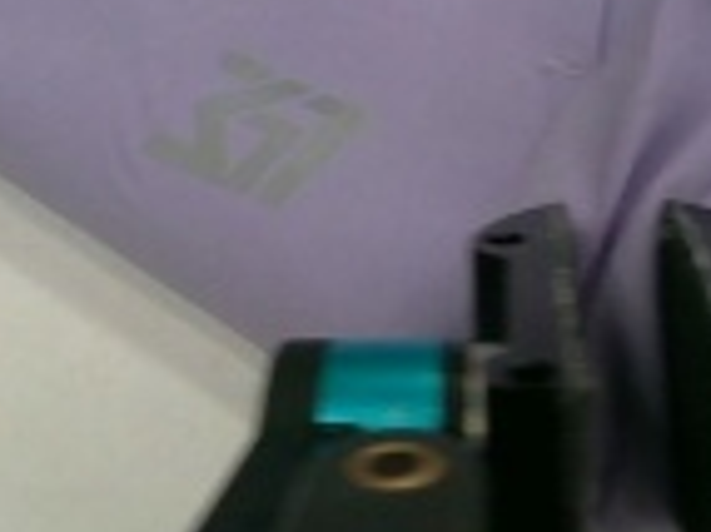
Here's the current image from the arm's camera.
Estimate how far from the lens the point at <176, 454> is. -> around 121 mm
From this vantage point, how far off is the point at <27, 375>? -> around 133 mm
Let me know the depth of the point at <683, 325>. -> around 87 mm
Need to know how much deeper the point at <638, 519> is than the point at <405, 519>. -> around 31 mm
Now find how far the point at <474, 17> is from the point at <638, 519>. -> around 59 mm
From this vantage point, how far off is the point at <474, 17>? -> around 123 mm
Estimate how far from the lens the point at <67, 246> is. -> around 140 mm
